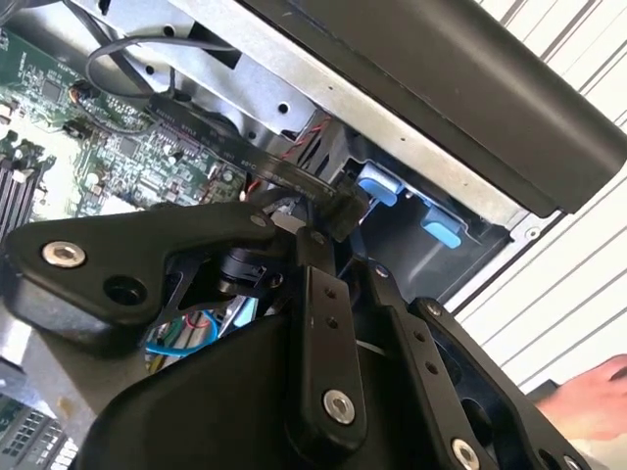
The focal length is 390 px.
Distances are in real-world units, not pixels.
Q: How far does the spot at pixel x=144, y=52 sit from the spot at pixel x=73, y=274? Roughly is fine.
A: approximately 25cm
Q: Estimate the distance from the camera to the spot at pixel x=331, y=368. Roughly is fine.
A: approximately 7cm
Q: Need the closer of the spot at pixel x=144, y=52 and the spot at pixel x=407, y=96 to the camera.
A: the spot at pixel x=407, y=96
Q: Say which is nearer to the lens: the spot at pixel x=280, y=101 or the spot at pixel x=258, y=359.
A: the spot at pixel x=258, y=359
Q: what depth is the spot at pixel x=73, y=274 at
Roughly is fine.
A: approximately 7cm
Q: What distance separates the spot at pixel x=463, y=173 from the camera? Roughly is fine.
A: approximately 13cm
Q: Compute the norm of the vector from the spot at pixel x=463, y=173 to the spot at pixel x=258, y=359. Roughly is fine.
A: approximately 9cm
